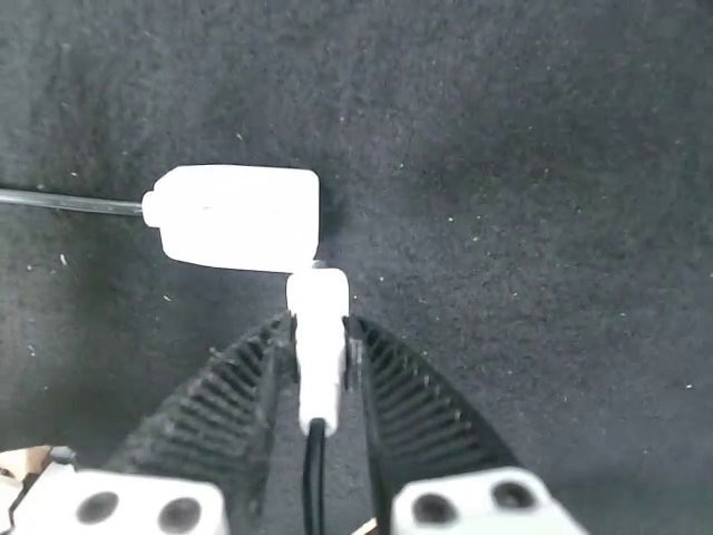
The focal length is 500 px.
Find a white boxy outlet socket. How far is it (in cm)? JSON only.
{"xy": [236, 217], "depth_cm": 15.2}
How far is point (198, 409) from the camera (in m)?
0.093
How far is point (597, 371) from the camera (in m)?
0.194
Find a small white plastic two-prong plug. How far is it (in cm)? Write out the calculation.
Pixel: (318, 299)
Edges: (316, 268), (326, 435)
Size in the image = sqrt((326 - 316)**2 + (435 - 268)**2) = 167 px
Physical size ~ 3.9 cm
Depth = focal length * physical size / size in the image = 500 * 3.9 / 167 = 11.7 cm
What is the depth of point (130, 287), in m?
0.189
